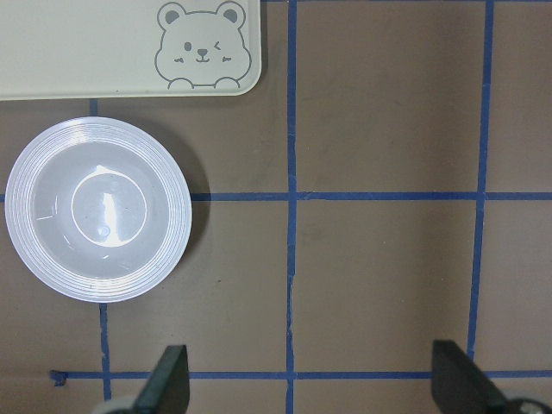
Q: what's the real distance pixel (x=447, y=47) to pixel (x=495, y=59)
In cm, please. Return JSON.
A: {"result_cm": 6.1}
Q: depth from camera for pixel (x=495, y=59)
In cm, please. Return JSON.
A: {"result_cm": 48.0}
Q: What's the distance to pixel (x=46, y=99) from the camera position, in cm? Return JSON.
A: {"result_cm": 48.4}
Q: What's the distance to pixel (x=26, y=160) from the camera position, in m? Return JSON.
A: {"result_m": 0.461}
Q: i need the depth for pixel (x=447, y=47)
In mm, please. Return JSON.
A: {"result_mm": 478}
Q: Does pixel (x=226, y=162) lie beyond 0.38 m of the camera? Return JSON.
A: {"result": true}
